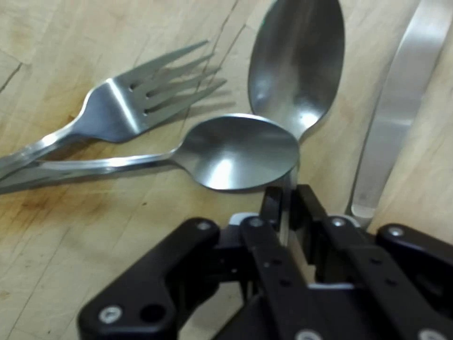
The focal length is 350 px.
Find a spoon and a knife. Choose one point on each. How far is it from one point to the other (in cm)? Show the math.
Spoon: pixel (296, 61), depth ~ 16.0 cm
Knife: pixel (401, 104), depth ~ 17.6 cm
Difference across the image ~ 6.0 cm
Depth difference = 17.6 - 16.0 = 1.6 cm
Straight-line distance = sqrt(difference across the image**2 + depth difference**2) = sqrt(6.0**2 + 1.6**2) = 6.2 cm
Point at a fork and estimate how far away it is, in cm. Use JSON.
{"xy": [118, 114], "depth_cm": 15.0}
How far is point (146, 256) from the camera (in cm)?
10.6
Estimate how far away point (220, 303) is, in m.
0.185
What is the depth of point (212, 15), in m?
0.155
